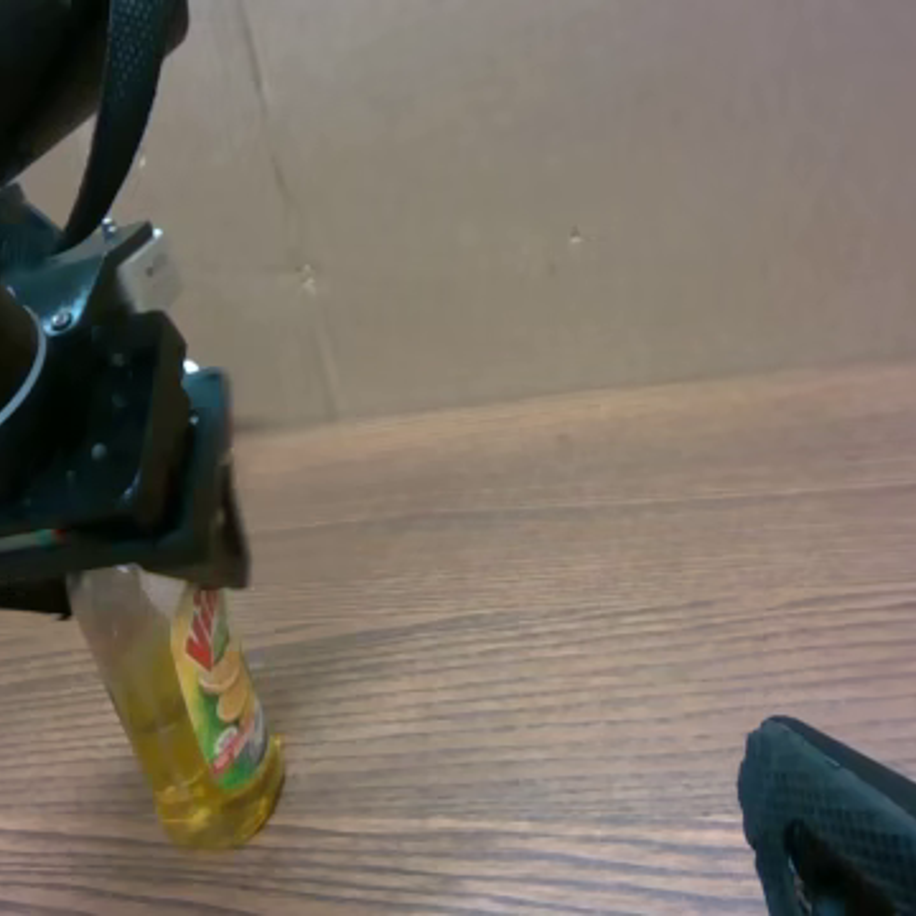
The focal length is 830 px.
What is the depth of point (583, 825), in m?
0.289
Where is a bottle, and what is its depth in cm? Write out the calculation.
Location: (166, 650)
Opposite edges: (123, 724), (247, 672)
Size in the image = √((247 − 123)² + (724 − 672)²) = 134 px
Real size ≈ 4.7 cm
Depth = focal length × real size / size in the image = 830 × 4.7 / 134 = 29.1 cm
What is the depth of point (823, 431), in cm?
49.5
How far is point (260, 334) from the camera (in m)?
0.638
